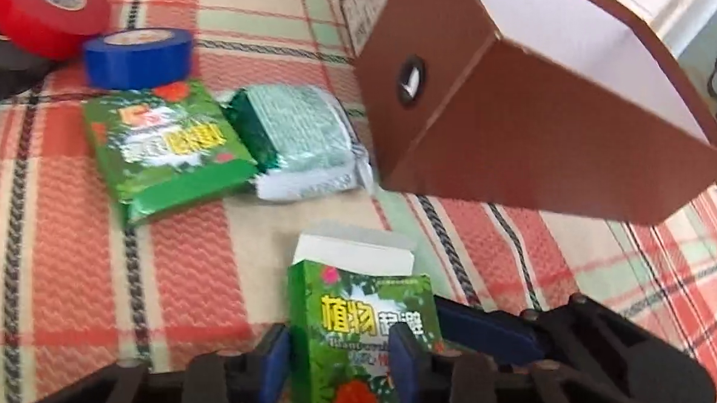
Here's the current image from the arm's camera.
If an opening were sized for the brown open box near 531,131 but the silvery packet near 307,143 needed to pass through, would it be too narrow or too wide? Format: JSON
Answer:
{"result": "too wide"}
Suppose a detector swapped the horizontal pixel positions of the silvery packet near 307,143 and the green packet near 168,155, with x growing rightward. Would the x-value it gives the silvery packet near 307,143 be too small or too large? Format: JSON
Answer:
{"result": "too small"}
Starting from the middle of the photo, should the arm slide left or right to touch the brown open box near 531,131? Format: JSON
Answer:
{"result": "right"}
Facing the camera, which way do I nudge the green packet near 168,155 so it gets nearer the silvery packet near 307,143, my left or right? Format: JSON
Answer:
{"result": "left"}
